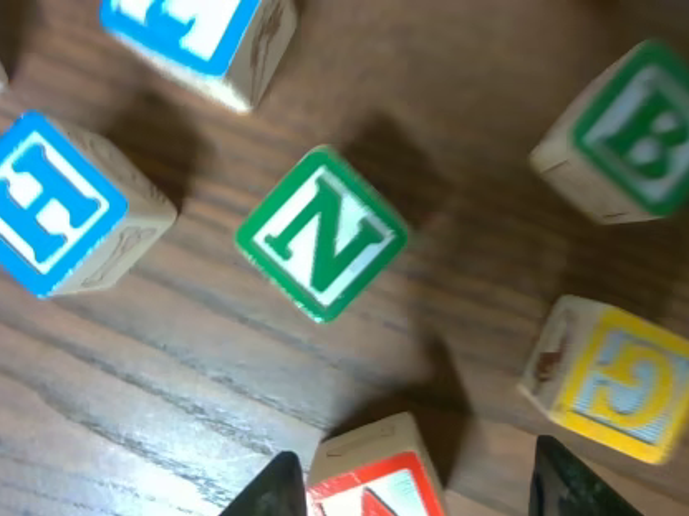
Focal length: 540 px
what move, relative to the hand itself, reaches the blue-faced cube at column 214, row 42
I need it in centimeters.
4cm left; 7cm up; 6cm forward

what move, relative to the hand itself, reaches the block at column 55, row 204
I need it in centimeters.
8cm left; 4cm up; 4cm forward

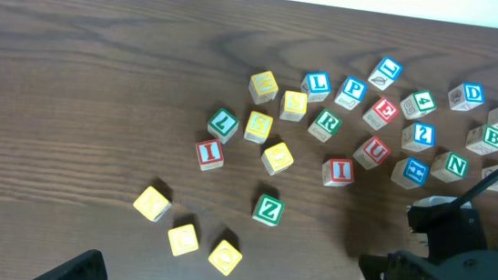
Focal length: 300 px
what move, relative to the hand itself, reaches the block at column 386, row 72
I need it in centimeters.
21cm right; 0cm up; 37cm forward

